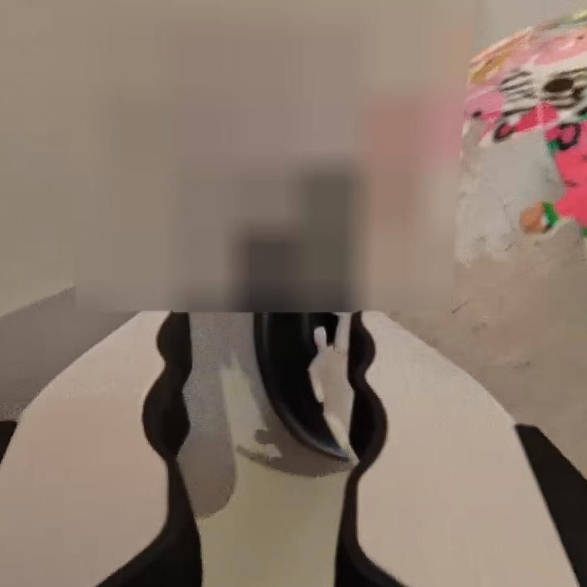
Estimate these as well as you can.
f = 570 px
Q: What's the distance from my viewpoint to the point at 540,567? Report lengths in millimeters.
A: 67 mm
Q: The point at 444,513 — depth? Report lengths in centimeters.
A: 7.4 cm
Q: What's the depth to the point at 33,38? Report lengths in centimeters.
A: 13.1 cm
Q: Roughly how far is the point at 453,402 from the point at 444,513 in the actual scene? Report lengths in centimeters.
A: 2.5 cm
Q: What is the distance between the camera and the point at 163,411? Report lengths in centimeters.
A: 9.3 cm
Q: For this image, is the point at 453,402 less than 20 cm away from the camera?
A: Yep
